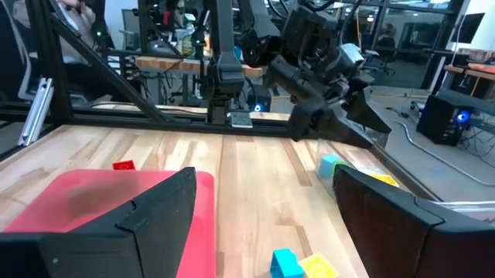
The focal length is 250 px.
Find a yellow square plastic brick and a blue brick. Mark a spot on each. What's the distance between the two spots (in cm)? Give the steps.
Yellow square plastic brick: pixel (322, 266), depth ≈ 26.9 cm
Blue brick: pixel (281, 262), depth ≈ 25.9 cm
Offset across the image ≈ 4.7 cm
Depth offset = 26.9 - 25.9 = 1.0 cm
Distance = √(offset across the image² + depth offset²) = √(4.7² + 1.0²) = 4.8 cm
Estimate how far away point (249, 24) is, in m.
0.448
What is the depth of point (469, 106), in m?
2.612
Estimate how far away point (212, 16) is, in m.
0.530
